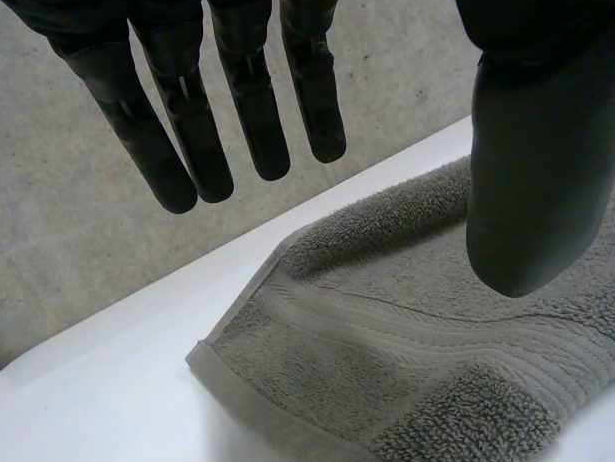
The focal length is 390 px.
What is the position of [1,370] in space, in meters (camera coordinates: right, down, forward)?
(-0.432, 0.197, 0.542)

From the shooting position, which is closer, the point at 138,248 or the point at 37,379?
the point at 37,379

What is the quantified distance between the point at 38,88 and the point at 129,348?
1.220 feet

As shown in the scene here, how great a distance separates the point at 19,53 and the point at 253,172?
333mm

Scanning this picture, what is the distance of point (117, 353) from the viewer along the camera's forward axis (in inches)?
14.81

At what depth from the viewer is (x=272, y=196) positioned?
2.083 feet

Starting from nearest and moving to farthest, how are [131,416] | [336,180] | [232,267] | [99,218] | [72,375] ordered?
[131,416] < [72,375] < [232,267] < [99,218] < [336,180]

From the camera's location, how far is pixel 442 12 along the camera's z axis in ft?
2.23

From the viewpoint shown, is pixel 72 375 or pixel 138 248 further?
pixel 138 248

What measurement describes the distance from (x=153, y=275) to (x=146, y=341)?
238 mm

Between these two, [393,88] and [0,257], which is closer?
[0,257]

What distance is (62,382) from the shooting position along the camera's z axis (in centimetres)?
37.1

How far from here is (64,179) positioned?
53.7 cm

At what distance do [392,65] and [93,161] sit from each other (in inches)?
19.43

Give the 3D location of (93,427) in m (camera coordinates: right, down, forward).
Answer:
(-0.149, 0.137, 0.267)

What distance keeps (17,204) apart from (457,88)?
28.62 inches

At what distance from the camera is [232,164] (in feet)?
1.99

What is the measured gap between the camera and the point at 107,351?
396 mm

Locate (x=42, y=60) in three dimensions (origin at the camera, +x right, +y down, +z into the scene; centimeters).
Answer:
(-34.1, -22.0, 50.1)

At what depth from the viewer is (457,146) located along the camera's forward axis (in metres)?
0.58

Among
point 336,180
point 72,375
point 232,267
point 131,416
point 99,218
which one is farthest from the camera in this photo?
point 336,180

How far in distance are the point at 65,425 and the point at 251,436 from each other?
0.19 metres

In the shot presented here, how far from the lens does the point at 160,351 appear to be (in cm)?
33.5
